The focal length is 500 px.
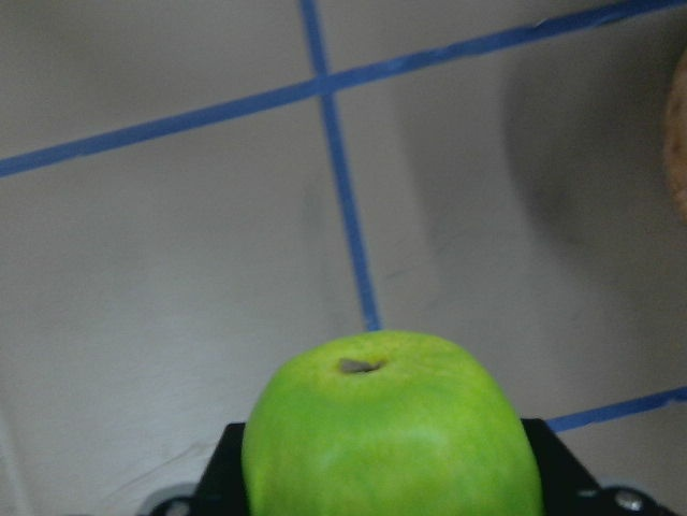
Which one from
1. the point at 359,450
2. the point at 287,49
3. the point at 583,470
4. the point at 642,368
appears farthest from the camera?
the point at 642,368

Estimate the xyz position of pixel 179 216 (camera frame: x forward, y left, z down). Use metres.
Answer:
(0.300, 0.100, -0.025)

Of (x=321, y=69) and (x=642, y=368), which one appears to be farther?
(x=642, y=368)

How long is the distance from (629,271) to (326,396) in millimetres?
240

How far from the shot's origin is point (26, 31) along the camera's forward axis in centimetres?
28.6

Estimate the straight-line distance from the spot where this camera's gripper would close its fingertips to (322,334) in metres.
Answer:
0.152

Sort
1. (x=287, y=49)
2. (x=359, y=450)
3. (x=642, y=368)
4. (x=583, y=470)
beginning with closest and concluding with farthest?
(x=583, y=470)
(x=359, y=450)
(x=287, y=49)
(x=642, y=368)

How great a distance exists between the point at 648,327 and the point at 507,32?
0.653ft

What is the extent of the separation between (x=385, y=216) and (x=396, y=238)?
0.048 feet

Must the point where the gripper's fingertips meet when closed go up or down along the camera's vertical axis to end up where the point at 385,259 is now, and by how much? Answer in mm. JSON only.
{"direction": "up", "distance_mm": 57}

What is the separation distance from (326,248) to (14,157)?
19.3 cm

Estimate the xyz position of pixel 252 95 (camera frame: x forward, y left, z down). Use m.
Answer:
(0.291, 0.054, -0.095)

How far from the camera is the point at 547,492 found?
12.6 centimetres

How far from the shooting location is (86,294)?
0.305m

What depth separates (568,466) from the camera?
0.392 ft

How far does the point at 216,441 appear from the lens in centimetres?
31.8

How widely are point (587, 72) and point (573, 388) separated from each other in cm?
19.2

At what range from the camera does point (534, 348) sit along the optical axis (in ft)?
1.022

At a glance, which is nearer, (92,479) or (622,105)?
(622,105)

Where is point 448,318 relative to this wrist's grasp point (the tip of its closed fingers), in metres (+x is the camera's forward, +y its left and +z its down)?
(0.148, -0.051, -0.020)

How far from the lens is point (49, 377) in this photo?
1.023 ft

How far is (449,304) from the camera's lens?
1.008ft

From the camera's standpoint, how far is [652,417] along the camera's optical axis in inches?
12.52

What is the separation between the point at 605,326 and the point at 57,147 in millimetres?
349

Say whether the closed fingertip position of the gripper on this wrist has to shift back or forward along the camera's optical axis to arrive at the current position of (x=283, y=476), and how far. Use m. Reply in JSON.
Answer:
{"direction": "back", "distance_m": 0.027}

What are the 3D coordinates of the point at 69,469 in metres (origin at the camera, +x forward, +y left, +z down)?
(0.319, 0.178, 0.136)

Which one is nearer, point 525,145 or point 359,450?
point 359,450
